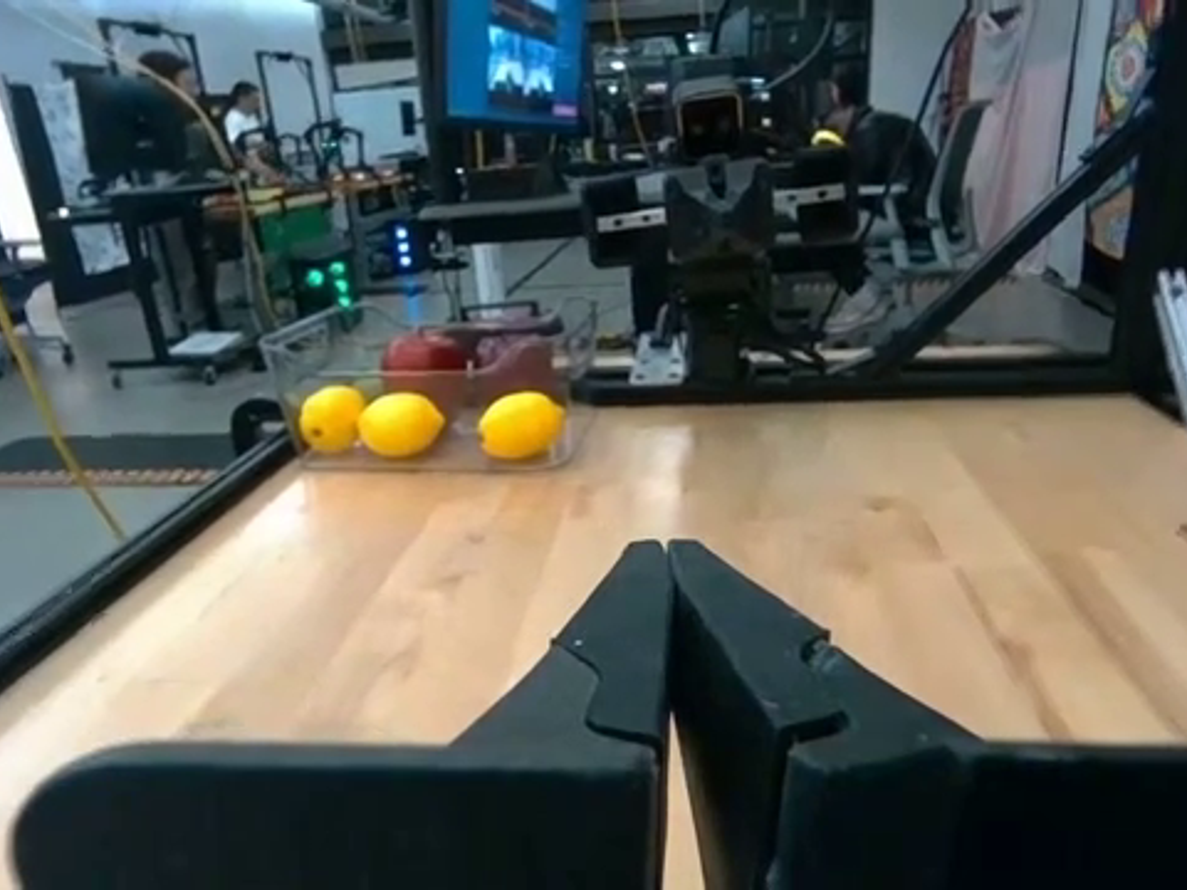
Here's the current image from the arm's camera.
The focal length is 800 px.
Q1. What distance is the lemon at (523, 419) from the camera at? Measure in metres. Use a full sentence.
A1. The estimated depth of the lemon at (523, 419) from the camera is 0.620 m.

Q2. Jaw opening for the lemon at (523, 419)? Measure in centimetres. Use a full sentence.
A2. To grasp the lemon at (523, 419), the gripper must open about 6.5 cm.

